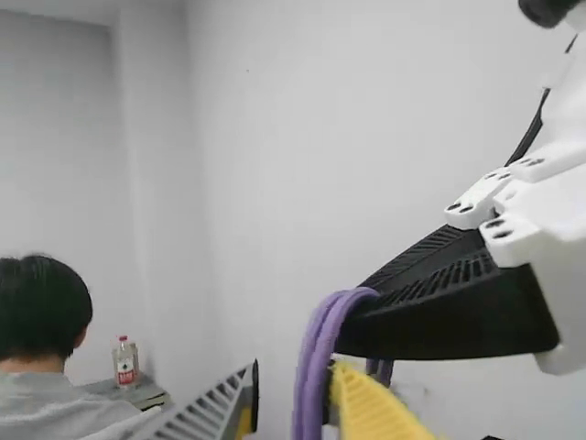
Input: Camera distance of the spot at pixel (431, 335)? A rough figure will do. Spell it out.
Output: One hundred forty-three millimetres.
